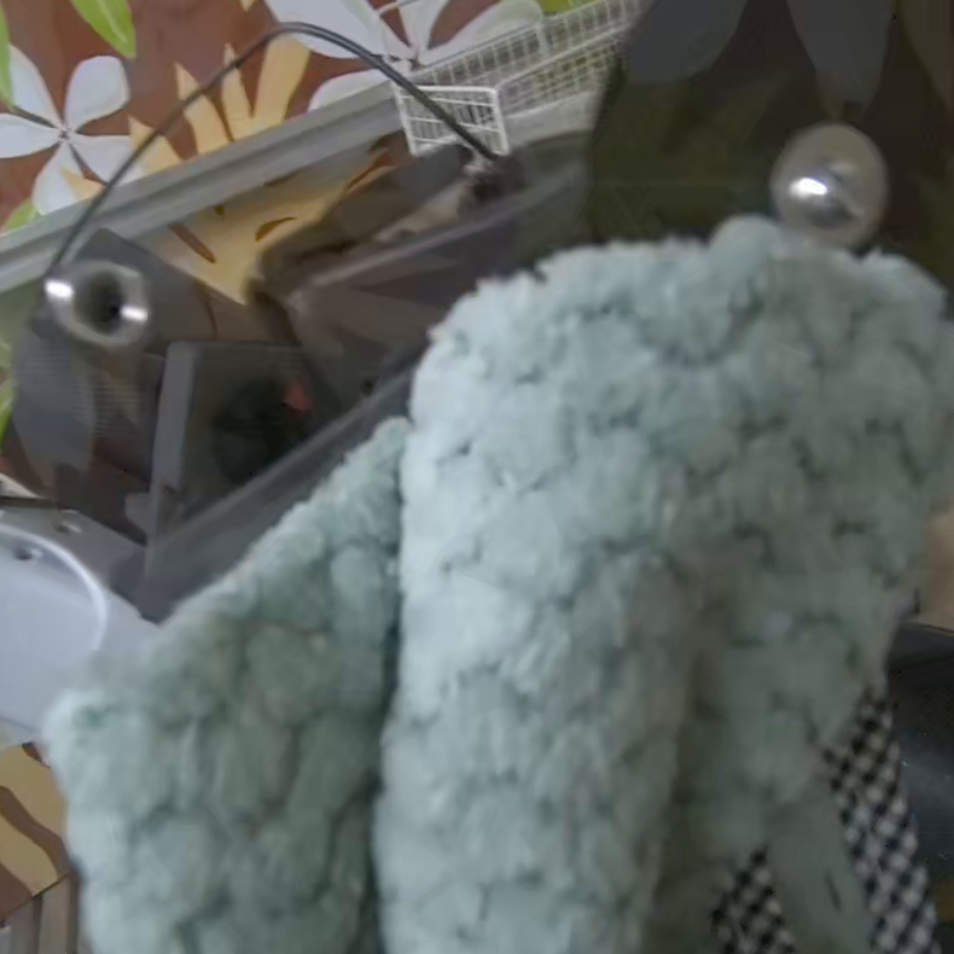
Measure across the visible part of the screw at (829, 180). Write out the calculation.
Actual span ~ 1.4 cm
Edge pixels: (780, 159), (887, 204)
Apparent span = sqrt((887 - 780)**2 + (204 - 159)**2) = 116 px
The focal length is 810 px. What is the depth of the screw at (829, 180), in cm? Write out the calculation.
Distance from the camera = focal length * actual span / apparent span = 810 * 1.4 / 116 = 9.8 cm
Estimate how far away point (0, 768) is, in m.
0.60
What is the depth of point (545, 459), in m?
0.07
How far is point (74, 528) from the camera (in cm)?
23.5
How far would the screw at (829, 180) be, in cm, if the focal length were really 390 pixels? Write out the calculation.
Distance from the camera = focal length * actual span / apparent span = 390 * 1.4 / 116 = 4.7 cm
